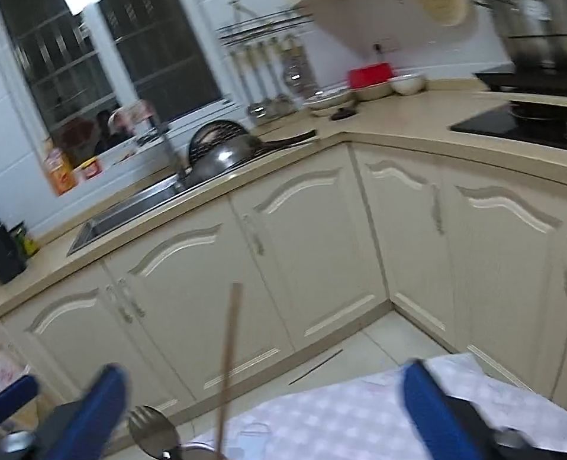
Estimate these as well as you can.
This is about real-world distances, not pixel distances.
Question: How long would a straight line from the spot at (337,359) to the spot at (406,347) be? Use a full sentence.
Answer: The distance separating the spot at (337,359) and the spot at (406,347) is roughly 0.27 m.

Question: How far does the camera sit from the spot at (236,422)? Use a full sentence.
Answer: Judging by eye, the spot at (236,422) is 0.37 m from the camera.

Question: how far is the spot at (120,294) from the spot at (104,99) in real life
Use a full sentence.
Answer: The segment joining the spot at (104,99) and the spot at (120,294) has a length of 0.93 m.

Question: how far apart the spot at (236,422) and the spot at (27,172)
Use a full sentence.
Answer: The spot at (236,422) and the spot at (27,172) are 1.46 m apart.

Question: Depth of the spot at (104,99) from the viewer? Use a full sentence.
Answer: The range from the camera to the spot at (104,99) is 1.42 m.

